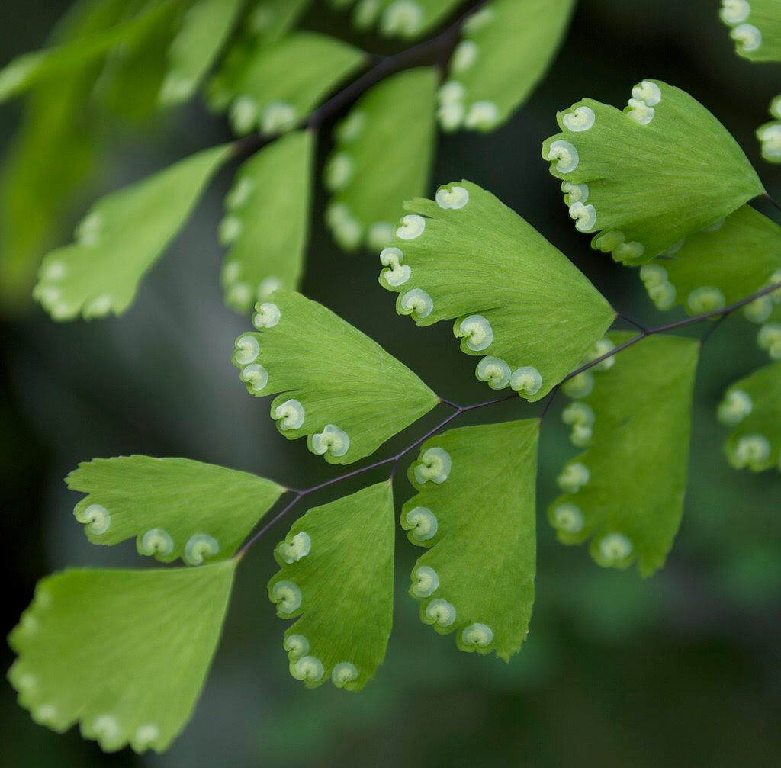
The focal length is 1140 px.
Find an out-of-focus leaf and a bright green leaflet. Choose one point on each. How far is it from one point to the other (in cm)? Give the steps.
Out-of-focus leaf: pixel (123, 240), depth ≈ 7.8 cm
Bright green leaflet: pixel (630, 454), depth ≈ 6.5 cm
Gap in the image plane ≈ 3.5 cm
Depth gap = 7.8 − 6.5 = 1.3 cm
Straight-line distance = √(gap in the image plane² + depth gap²) = √(3.5² + 1.3²) = 3.7 cm
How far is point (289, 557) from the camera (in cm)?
5.9
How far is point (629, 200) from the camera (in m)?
0.058
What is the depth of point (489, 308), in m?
0.059
